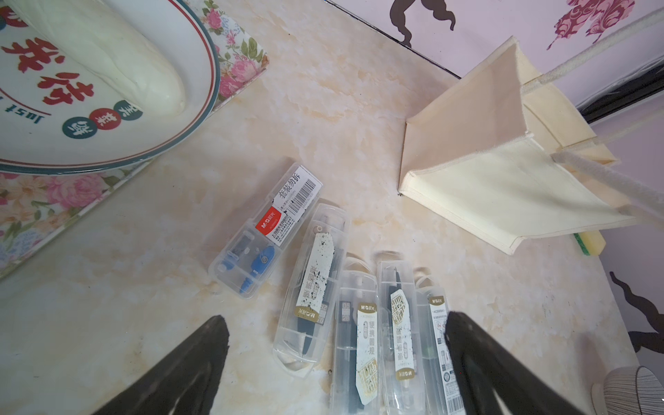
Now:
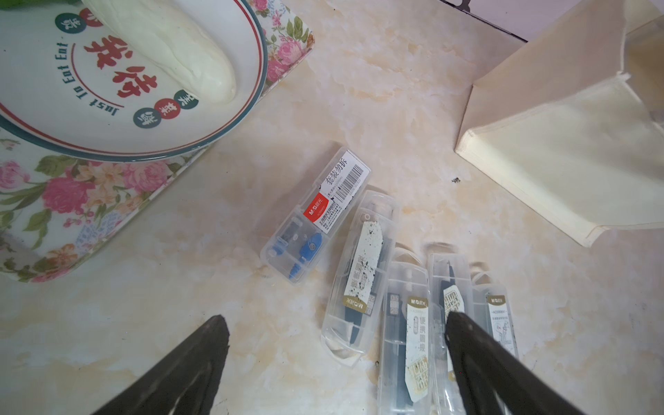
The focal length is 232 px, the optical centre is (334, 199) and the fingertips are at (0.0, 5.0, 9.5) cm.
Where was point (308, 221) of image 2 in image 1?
[260, 235]
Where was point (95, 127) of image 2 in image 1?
[11, 135]
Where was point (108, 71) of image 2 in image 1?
[32, 75]
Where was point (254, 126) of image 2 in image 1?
[204, 140]
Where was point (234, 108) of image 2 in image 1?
[183, 121]
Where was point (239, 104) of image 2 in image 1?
[189, 118]
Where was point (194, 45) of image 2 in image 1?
[139, 57]
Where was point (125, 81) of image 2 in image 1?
[54, 88]
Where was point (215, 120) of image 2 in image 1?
[161, 132]
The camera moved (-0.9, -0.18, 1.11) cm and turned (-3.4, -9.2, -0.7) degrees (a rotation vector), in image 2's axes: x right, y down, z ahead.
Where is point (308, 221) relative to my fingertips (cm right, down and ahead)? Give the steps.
In image 1: (260, 235)
Lens distortion: small
Without the rotation = (260, 235) rotated by (3.4, 9.2, 0.7) degrees = (299, 219)
Parallax in x = 299 - 308 = -9 px, too small to triangulate
Estimated depth ≈ 19.6 cm
Right of the camera = (x - centre x) * depth / focal length = (308 - 334) * 19.6 / 232 = -2.2 cm
Down from the camera = (y - centre y) * depth / focal length = (221 - 199) * 19.6 / 232 = 1.9 cm
Offset = (right, down, depth) - fingertips = (-2.2, 1.9, 19.6) - (0.0, 5.0, 9.5) = (-2.2, -3.1, 10.1) cm
Between the fingers? no
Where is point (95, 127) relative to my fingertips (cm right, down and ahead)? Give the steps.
In image 1: (11, 135)
Lens distortion: small
Without the rotation = (11, 135) rotated by (3.4, 9.2, 0.7) degrees = (98, 129)
Parallax in x = 98 - 95 = 3 px, too small to triangulate
Estimated depth ≈ 17.0 cm
Right of the camera ≈ -17.6 cm
Down from the camera ≈ -4.9 cm
Offset = (right, down, depth) - fingertips = (-17.6, -4.9, 17.0) - (0.0, 5.0, 9.5) = (-17.6, -9.9, 7.5) cm
Between the fingers? no
